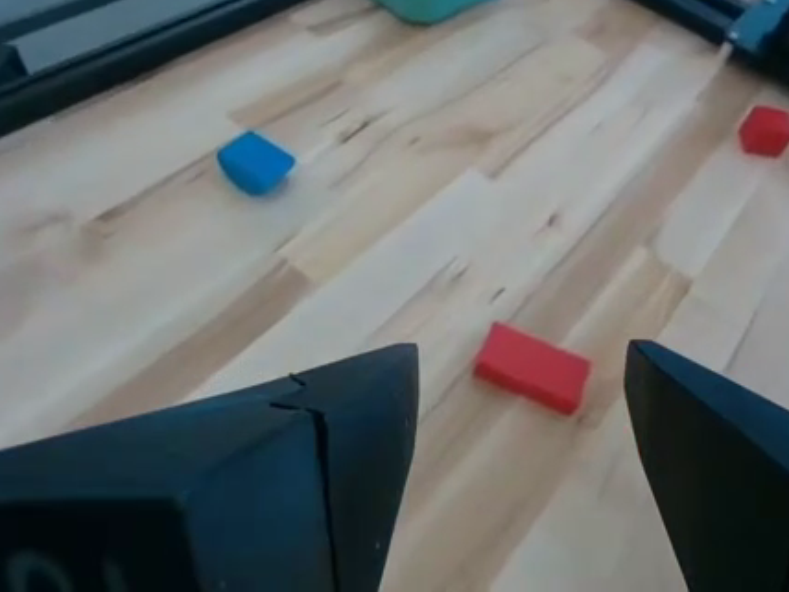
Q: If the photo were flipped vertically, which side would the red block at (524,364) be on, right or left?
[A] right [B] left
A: A
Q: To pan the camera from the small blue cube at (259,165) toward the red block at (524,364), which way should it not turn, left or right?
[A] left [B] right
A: A
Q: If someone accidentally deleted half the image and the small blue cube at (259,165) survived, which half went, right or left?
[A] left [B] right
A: B
